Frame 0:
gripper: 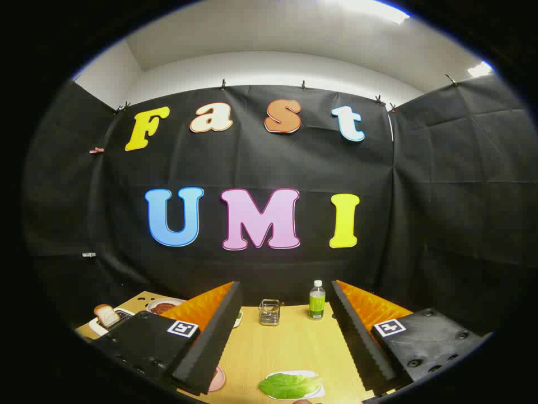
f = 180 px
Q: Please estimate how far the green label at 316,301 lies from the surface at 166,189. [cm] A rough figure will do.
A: Straight line: 89 cm.
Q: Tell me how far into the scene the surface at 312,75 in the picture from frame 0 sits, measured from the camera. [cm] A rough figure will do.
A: 97 cm or so.
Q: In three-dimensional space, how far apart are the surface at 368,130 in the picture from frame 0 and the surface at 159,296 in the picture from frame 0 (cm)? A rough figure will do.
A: Somewhere around 161 cm.
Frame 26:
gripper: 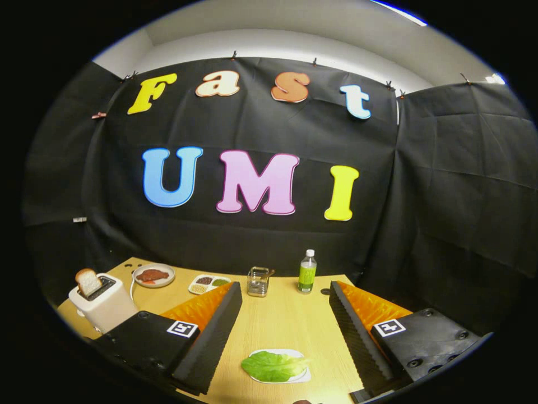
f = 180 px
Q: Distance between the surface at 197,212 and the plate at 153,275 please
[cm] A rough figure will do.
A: Estimated: 40 cm.
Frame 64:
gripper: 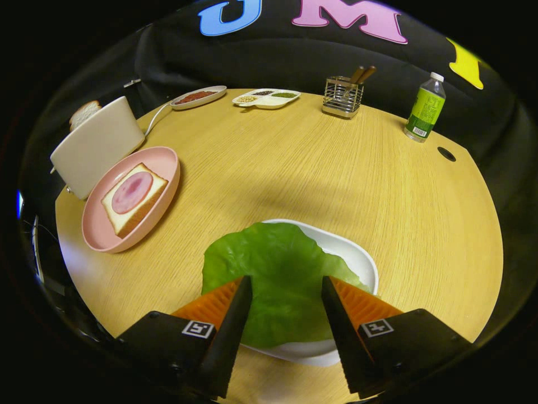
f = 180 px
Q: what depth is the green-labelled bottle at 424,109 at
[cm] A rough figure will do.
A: 22 cm or so.
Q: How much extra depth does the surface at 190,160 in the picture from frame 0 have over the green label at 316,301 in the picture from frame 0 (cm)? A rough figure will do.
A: By about 28 cm.
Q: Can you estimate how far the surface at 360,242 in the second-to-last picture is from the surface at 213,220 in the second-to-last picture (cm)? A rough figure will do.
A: Just about 78 cm.
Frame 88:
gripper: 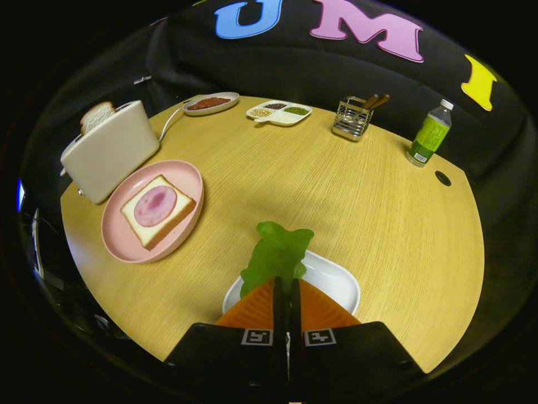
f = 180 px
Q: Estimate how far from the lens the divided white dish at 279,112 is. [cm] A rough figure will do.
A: Maybe 46 cm.
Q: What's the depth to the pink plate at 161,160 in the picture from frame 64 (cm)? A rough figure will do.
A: It's 27 cm away.
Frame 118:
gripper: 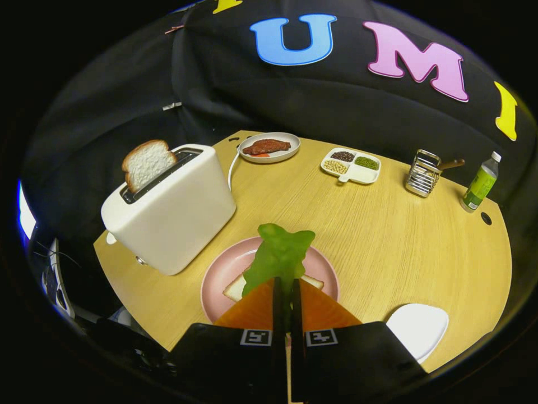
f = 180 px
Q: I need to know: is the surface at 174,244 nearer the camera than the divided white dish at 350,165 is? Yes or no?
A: yes
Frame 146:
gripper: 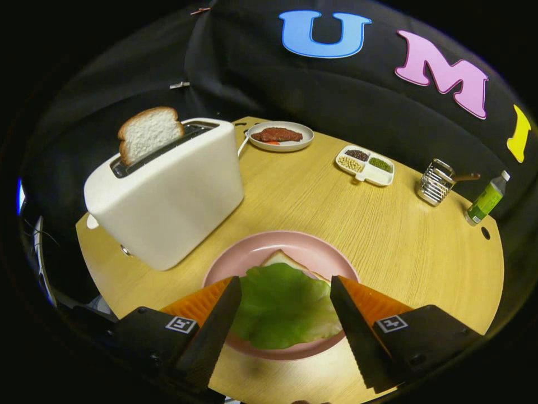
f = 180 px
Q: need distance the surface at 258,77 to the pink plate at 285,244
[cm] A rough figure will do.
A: It comes to 74 cm.
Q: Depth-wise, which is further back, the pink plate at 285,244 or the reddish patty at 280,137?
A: I'd go with the reddish patty.
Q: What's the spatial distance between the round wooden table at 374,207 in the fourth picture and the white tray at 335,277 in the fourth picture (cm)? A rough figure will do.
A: 15 cm or so.
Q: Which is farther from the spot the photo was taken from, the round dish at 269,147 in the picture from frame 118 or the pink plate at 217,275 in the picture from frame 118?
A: That would be the round dish.
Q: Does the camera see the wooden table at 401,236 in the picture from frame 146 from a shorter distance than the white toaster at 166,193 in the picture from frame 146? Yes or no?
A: no
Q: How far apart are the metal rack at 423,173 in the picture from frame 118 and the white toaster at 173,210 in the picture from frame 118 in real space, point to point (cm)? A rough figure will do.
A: Estimated: 53 cm.
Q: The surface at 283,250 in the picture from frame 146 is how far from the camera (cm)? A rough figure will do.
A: Maybe 25 cm.
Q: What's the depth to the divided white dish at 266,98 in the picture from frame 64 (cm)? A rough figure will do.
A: Roughly 42 cm.
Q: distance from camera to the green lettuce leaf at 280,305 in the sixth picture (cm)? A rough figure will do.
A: 15 cm, roughly.
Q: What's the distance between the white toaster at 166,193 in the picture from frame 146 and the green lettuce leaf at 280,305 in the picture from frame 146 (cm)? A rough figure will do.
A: It comes to 18 cm.
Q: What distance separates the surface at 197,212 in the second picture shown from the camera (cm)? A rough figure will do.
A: Looks like 81 cm.
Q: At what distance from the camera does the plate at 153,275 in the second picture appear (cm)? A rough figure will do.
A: Approximately 62 cm.
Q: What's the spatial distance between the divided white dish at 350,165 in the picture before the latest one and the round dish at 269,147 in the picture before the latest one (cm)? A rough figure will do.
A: roughly 26 cm
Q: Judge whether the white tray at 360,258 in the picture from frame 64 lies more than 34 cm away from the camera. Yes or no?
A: no
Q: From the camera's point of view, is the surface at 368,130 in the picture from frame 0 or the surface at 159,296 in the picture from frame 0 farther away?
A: Farther: the surface at 368,130 in the picture from frame 0
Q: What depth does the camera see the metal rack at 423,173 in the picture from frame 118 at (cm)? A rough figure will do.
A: I'd estimate 33 cm.
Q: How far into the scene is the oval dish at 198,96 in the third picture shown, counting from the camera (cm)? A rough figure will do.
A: I'd estimate 50 cm.
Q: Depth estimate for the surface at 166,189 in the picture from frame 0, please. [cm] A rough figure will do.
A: Close to 83 cm.
